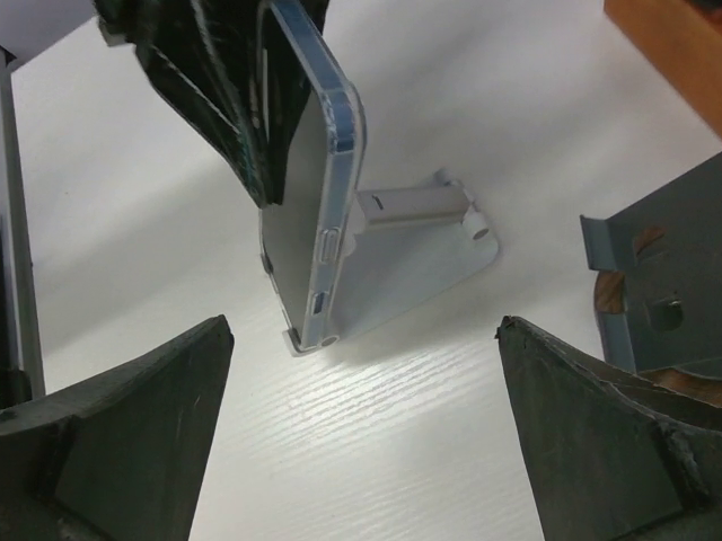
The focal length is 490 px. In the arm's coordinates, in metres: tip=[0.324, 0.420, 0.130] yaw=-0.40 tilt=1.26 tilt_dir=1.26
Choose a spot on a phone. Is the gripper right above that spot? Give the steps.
Phone: pixel (316, 141)
Where the gripper would land: (429, 381)
Gap right in the image ≈ -0.006 m
Gap up in the image ≈ 0.051 m
Image right, in the arm's axes = (cos(yaw), sin(yaw)) = (cos(-0.40), sin(-0.40)) = (0.921, -0.389)
Image up, in the arm's axes = (-sin(yaw), cos(yaw)) = (0.389, 0.921)
Move = gap right × image right + gap up × image up = -0.006 × (0.921, -0.389) + 0.051 × (0.389, 0.921) = (0.014, 0.049) m
Target = tip + move = (0.324, 0.420) + (0.014, 0.049) = (0.338, 0.469) m
Length of the move = √(0.014² + 0.049²) = 0.051 m
Lined up (within 0.02 m)? 0.051 ≥ 0.02, so no
